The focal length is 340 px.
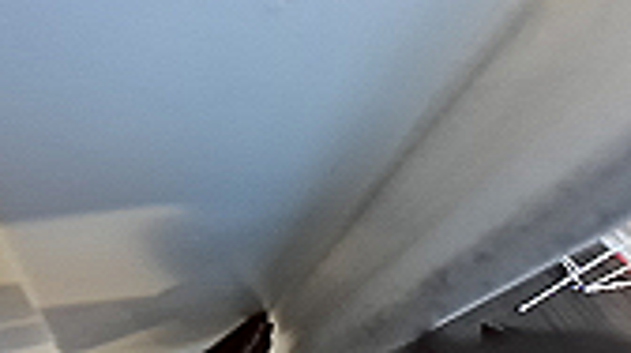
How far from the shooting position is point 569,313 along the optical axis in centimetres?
160.3

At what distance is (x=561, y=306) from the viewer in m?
1.63

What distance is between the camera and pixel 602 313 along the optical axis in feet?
5.55
